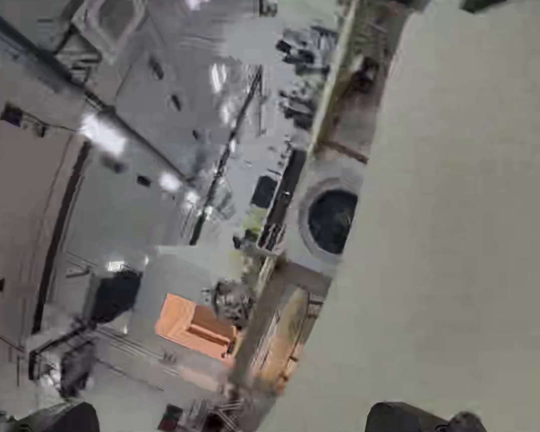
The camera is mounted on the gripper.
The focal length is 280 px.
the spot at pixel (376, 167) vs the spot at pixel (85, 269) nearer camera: the spot at pixel (376, 167)
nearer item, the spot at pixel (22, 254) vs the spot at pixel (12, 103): the spot at pixel (12, 103)
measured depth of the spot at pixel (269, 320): 1.6 meters
